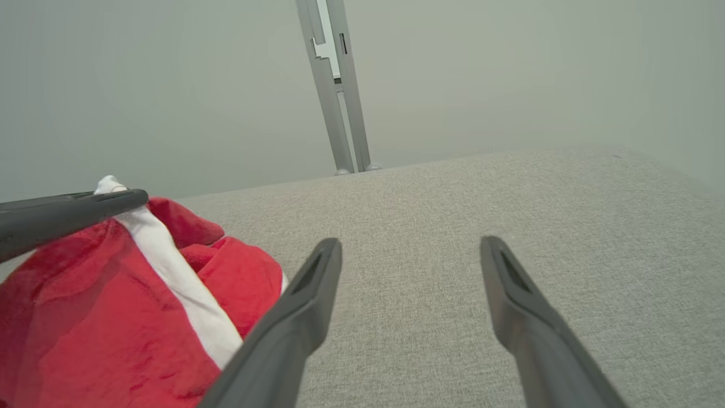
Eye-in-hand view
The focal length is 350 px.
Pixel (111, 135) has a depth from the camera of 74.2 centimeters.
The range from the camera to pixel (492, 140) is 73.2 centimeters.
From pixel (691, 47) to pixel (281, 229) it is 83.2 centimeters.
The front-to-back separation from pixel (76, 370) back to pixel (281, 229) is 16.2 centimeters.
